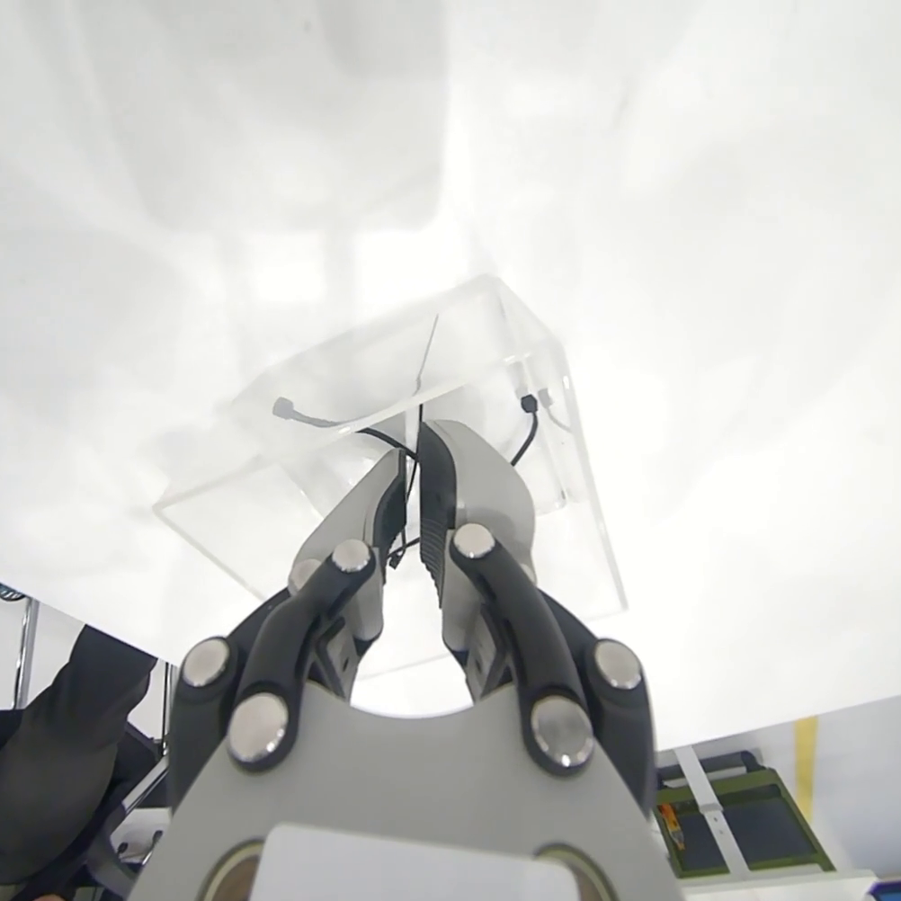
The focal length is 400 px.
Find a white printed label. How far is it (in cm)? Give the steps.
Pixel: (323, 888)
Edges: (254, 887), (576, 887)
Size in the image = 576 - 254 = 322 px
Real size ≈ 3.6 cm
Distance from the camera = focal length * real size / size in the image = 400 * 3.6 / 322 = 4.5 cm
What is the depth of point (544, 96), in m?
0.082
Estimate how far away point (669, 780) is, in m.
2.126
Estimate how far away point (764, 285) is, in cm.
10.5
